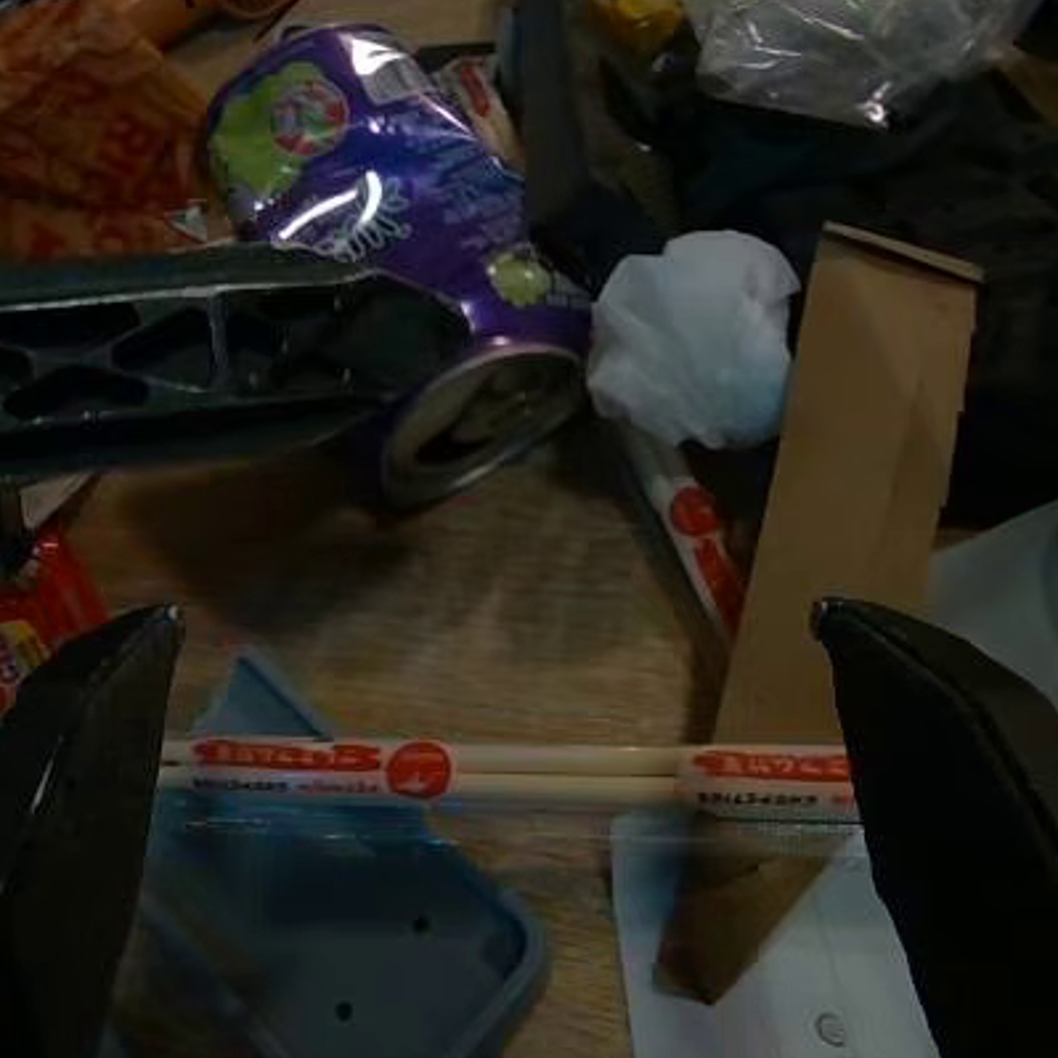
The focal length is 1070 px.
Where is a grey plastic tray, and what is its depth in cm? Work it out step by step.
Pixel: (343, 934)
Opposite edges: (236, 1028), (429, 831)
Span in pixels = √((429 - 236)² + (1028 - 831)²) = 276 px
True span ≈ 4.3 cm
Distance from the camera = focal length · true span / span in pixels = 1070 · 4.3 / 276 = 16.7 cm
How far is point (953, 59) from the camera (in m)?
0.20
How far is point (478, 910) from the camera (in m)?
0.17
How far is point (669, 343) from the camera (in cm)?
19.1
